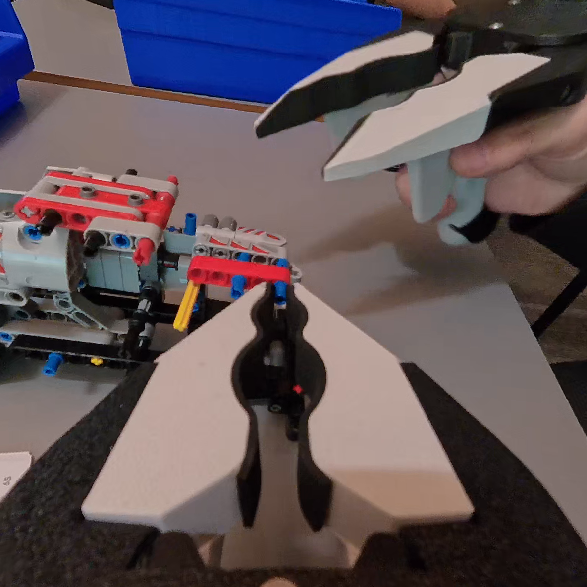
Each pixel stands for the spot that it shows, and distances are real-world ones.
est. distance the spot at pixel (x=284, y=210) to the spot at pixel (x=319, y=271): 0.074 m
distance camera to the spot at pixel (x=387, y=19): 0.415 m
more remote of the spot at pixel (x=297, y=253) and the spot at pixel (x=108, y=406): The spot at pixel (x=297, y=253)
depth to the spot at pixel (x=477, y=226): 0.256 m
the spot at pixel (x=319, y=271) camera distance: 0.276 m
